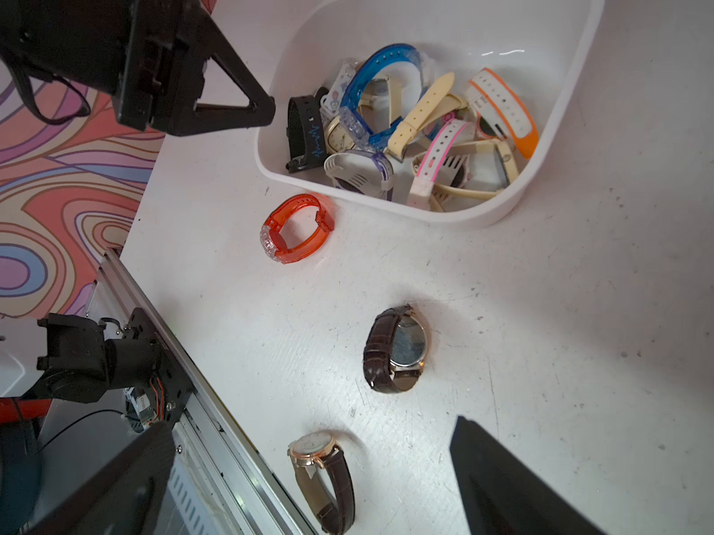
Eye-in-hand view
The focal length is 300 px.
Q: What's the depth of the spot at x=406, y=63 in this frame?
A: Approximately 0.289 m.
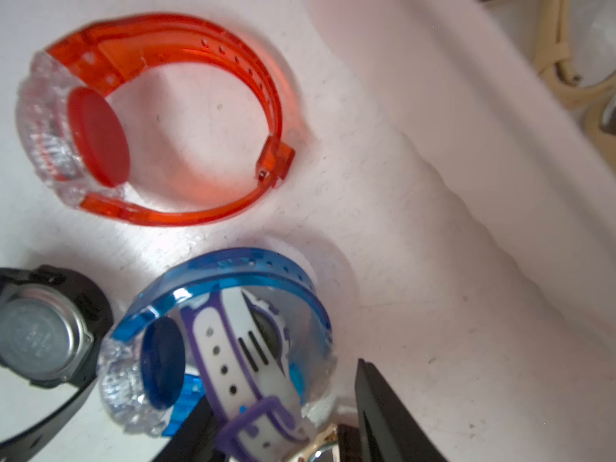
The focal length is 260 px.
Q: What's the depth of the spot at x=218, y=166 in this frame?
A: Approximately 0.104 m.
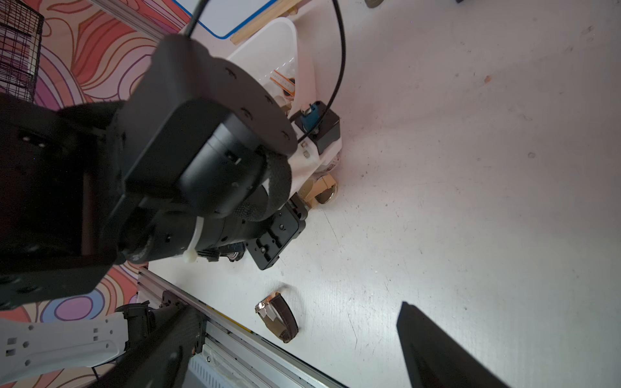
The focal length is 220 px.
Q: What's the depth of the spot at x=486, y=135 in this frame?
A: Approximately 0.212 m.
